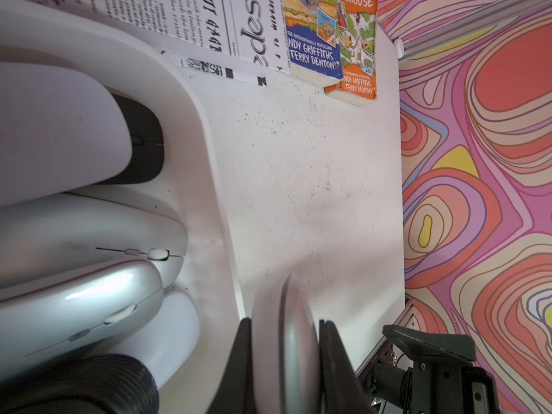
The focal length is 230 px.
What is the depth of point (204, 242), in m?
0.183
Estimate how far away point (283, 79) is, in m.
0.308
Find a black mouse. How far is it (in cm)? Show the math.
Pixel: (142, 170)
Edge pixels: (128, 183), (141, 104)
Span in the image = sqrt((141 - 128)^2 + (183 - 104)^2) = 80 px
Actual span ≈ 5.4 cm
Distance from the camera = focal length * actual span / span in the image = 230 * 5.4 / 80 = 15.5 cm
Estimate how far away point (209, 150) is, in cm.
15.8
